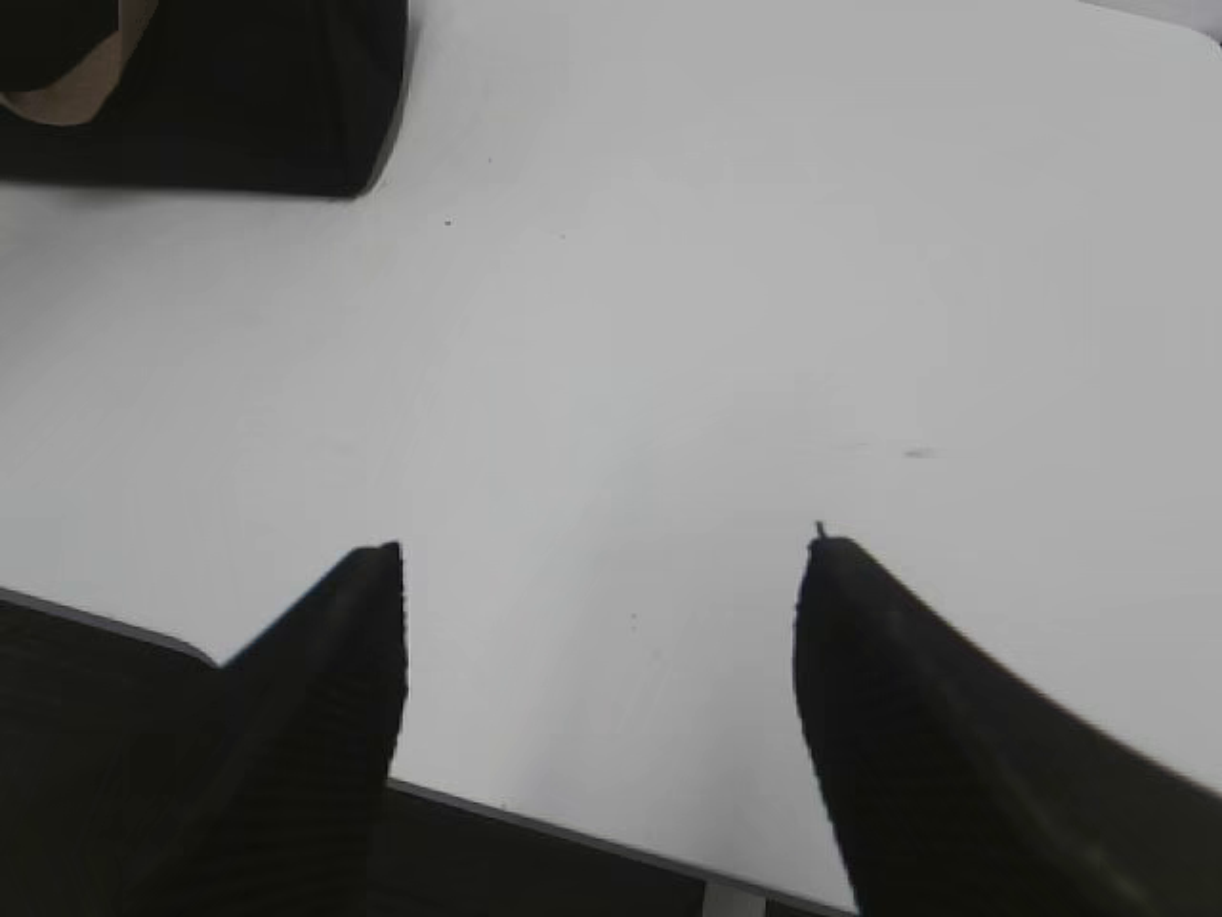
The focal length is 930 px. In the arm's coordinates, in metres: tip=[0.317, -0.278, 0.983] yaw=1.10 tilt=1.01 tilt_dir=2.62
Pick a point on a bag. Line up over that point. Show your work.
Bag: at (176, 94)
Where the gripper would land: (549, 862)
Offset right in the picture ≈ -0.165 m
Offset up in the picture ≈ 0.298 m
Picture right, in the arm's axes = (cos(yaw), sin(yaw)) = (cos(1.10), sin(1.10)) = (0.454, 0.891)
Picture up, in the arm's axes = (-sin(yaw), cos(yaw)) = (-0.891, 0.454)
Move = offset right × picture right + offset up × picture up = -0.165 × (0.454, 0.891) + 0.298 × (-0.891, 0.454) = (-0.340, -0.012) m
Target = tip + move = (0.317, -0.278) + (-0.340, -0.012) = (-0.023, -0.290) m
Length of the move = √((-0.340)² + (-0.012)²) = 0.340 m
Lined up before moving (within 0.02 m)? 0.340 ≥ 0.02, so no
